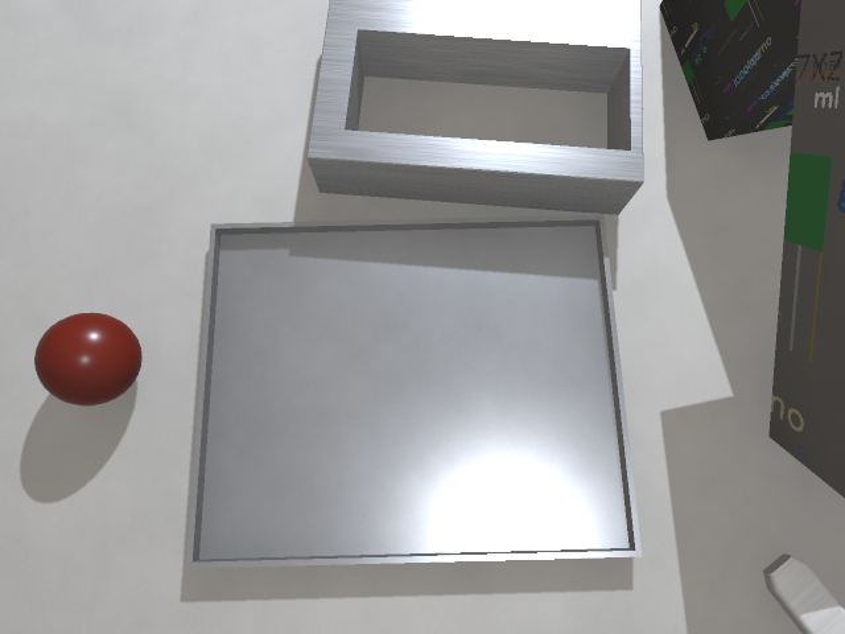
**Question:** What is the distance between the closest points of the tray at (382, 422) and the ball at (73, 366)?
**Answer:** 25 mm

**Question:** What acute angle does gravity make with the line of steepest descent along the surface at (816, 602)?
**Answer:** 90 degrees

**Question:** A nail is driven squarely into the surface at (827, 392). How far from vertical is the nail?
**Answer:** 90 degrees

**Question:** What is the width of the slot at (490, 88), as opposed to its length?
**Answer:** 54 mm

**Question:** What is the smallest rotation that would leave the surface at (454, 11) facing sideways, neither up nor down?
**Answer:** 90 degrees

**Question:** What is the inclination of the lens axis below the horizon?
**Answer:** 76 degrees

